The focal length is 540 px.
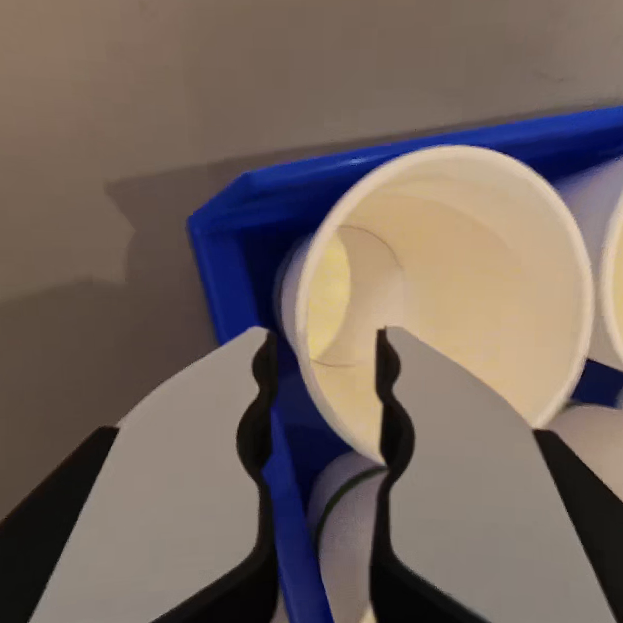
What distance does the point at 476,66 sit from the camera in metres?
0.263

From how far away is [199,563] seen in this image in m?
0.067

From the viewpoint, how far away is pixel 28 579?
0.066 m

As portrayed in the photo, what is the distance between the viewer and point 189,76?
0.233 meters

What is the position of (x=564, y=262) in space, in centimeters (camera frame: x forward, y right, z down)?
(15.8, 7.4, -1.3)

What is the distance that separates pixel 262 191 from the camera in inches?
5.82

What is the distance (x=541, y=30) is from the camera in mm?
270

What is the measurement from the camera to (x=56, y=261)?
0.739 feet

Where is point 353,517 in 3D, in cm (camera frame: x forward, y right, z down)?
(20.2, 1.7, 8.2)

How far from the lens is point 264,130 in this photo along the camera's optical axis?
0.242 meters

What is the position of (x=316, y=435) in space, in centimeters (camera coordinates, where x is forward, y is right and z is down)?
(25.7, 0.3, 6.2)

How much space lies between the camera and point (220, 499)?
0.254 ft
